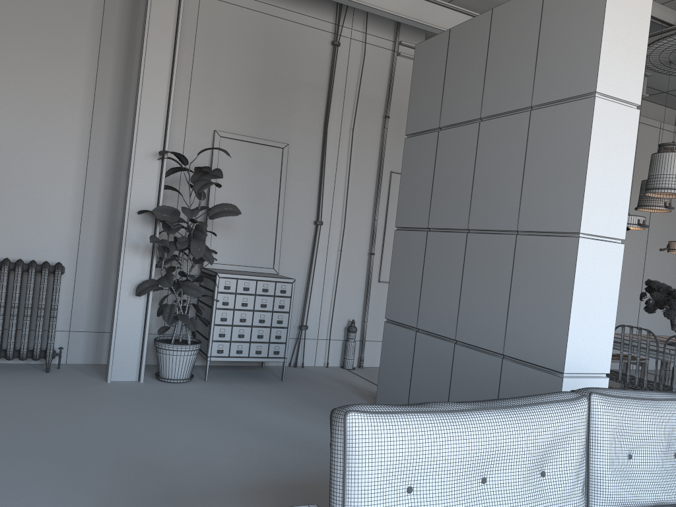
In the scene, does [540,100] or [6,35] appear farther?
[6,35]

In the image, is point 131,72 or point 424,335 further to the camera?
point 131,72

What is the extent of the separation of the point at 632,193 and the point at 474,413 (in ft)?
26.8

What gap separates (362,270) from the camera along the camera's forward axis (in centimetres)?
690

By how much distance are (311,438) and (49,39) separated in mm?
4244

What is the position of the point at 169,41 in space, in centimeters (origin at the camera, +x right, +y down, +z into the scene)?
(-149, -188, 518)

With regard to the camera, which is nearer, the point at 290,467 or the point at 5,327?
the point at 290,467

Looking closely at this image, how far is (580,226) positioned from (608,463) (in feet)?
5.23

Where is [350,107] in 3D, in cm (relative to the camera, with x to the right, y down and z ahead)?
(14, -167, 671)

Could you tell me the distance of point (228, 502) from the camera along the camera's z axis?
304cm

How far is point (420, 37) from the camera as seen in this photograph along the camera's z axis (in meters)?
7.07

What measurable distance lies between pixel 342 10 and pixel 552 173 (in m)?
3.94

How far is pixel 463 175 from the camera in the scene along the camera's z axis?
173 inches

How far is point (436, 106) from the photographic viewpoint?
4.81 m

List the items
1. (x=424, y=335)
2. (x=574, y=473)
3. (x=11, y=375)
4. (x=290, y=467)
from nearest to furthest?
(x=574, y=473)
(x=290, y=467)
(x=424, y=335)
(x=11, y=375)

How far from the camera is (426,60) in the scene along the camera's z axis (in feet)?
16.4

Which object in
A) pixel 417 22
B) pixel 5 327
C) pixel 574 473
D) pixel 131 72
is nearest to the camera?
pixel 574 473

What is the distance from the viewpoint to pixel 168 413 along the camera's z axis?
440 centimetres

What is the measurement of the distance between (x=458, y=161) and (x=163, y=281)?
259 cm

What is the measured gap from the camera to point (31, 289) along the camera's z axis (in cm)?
509

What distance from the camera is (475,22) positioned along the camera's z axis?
175 inches

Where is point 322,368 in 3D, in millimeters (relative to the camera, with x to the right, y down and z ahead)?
(-176, 1304, 6625)

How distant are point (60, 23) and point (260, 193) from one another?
95.2 inches
